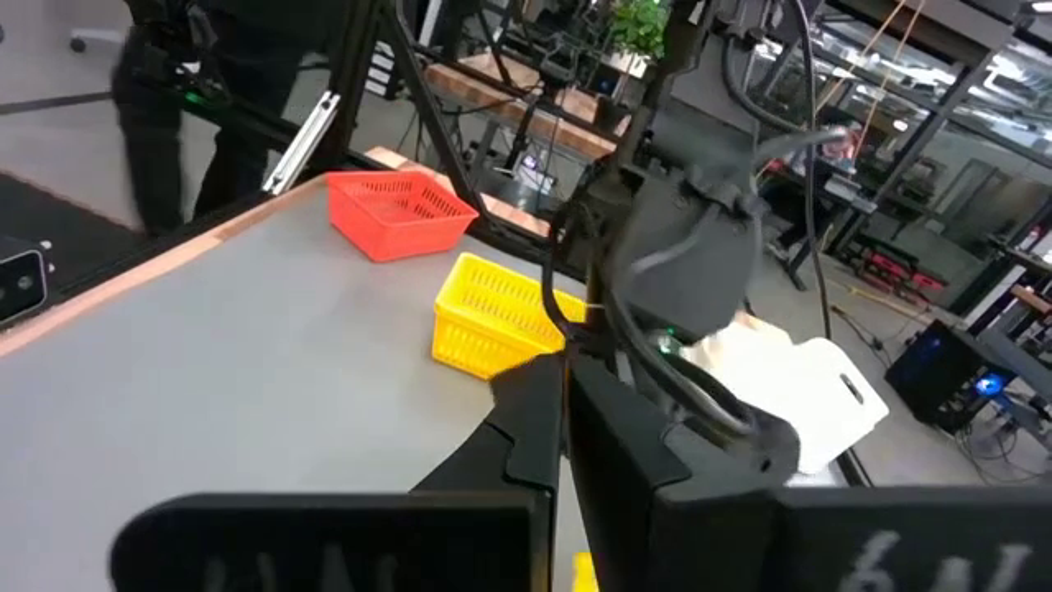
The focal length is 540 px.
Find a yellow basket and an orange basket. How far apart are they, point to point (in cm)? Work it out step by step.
Yellow basket: at (495, 329), depth ≈ 46.2 cm
Orange basket: at (396, 229), depth ≈ 56.1 cm
Offset in the image plane ≈ 14.6 cm
Depth offset = 56.1 - 46.2 = 9.9 cm
Total distance = sqrt(offset in the image plane^2 + depth offset^2) = sqrt(14.6^2 + 9.9^2) = 17.6 cm
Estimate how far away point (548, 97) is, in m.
1.606
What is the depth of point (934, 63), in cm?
398.1
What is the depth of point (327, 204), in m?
0.650
